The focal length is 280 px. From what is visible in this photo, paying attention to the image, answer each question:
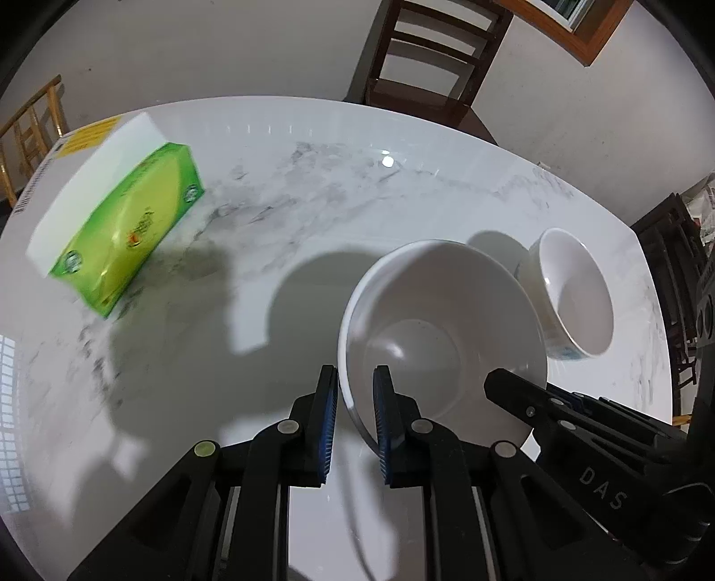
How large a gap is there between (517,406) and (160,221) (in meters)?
0.253

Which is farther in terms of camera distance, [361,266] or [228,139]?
[228,139]

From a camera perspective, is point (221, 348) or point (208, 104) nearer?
point (221, 348)

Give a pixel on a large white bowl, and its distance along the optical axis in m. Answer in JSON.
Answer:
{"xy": [440, 335], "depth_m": 0.176}

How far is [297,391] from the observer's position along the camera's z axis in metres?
0.163

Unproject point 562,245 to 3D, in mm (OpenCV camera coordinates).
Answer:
(190, -53, 196)

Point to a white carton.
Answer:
[90,170]

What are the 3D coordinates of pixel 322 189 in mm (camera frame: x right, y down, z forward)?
(-29, -98, 222)

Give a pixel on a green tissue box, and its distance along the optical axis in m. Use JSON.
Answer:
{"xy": [130, 228], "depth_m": 0.132}

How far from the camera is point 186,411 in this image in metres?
0.142

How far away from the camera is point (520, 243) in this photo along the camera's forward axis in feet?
0.830

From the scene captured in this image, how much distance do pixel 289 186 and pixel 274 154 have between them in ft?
0.157

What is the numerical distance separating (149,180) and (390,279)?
0.171m

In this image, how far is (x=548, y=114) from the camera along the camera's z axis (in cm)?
67.6

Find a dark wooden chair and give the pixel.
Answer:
(435, 47)

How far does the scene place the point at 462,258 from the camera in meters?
0.140

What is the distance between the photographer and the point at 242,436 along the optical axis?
145 millimetres

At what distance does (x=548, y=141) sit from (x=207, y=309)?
131.1 centimetres

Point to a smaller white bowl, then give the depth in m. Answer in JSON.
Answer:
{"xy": [571, 291], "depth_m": 0.216}

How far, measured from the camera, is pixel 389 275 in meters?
0.134

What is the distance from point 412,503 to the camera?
14.8cm

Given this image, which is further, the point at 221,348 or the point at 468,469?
the point at 221,348

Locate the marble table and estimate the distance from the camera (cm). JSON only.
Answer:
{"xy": [312, 188], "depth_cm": 22.0}
